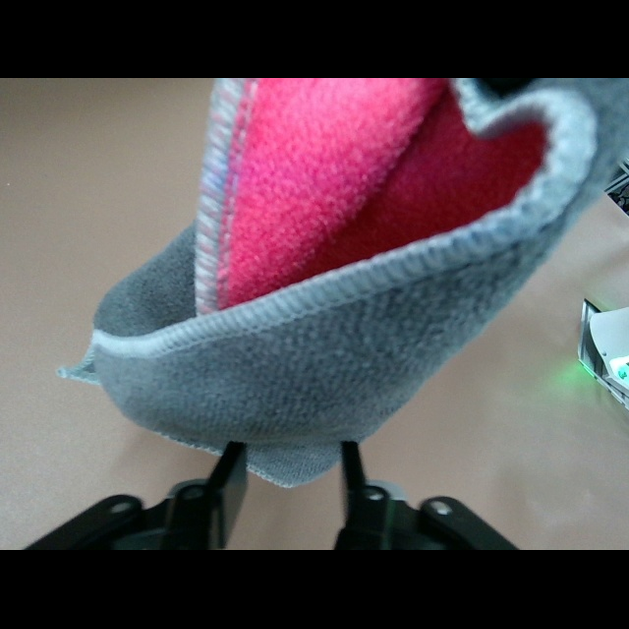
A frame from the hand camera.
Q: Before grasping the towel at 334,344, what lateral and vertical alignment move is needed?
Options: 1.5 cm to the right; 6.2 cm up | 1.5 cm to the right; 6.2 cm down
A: 1.5 cm to the right; 6.2 cm up
